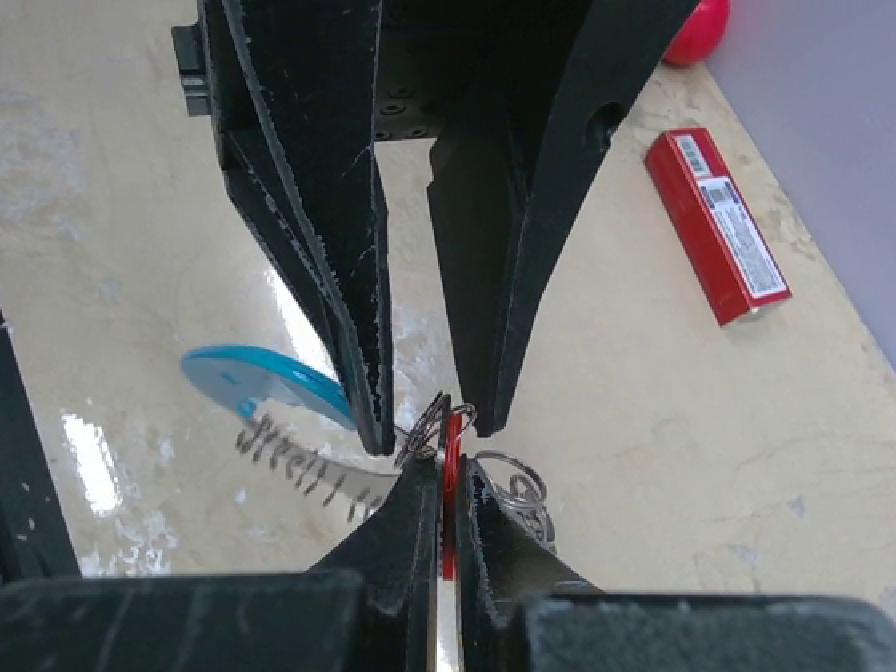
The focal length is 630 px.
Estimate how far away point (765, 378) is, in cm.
56.5
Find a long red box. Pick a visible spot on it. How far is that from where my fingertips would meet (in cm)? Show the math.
Where the fingertips would meet: pixel (446, 469), depth ≈ 14.9 cm
Long red box: pixel (730, 255), depth ≈ 54.7 cm
Forward = object depth - fingertip depth = 54.7 - 14.9 = 39.8 cm
Right of the fingertips ≈ 24.4 cm
Down from the fingertips ≈ -13.9 cm
Straight-line distance = sqrt(forward^2 + right^2 + down^2) = sqrt(39.8^2 + 24.4^2 + (-13.9)^2) = 48.7 cm
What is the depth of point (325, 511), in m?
0.447
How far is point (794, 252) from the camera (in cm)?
61.9
